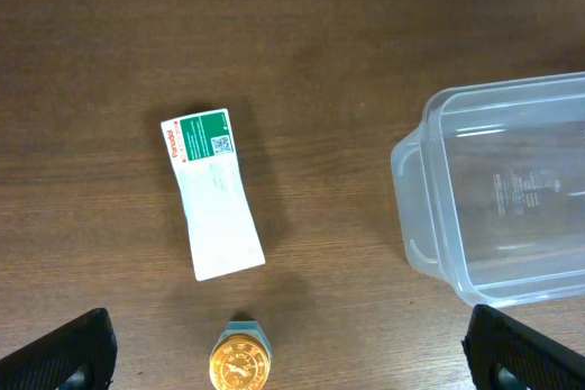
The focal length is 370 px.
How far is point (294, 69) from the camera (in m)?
0.316
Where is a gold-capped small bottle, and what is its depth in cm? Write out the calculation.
Position in the image: (239, 362)
Edge pixels: (209, 359), (272, 359)
Span in pixels = 272 - 209 = 63 px
Physical span ~ 4.0 cm
Depth = focal length * physical span / span in pixels = 370 * 4.0 / 63 = 23.5 cm
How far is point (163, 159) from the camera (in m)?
0.296
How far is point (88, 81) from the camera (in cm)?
29.7
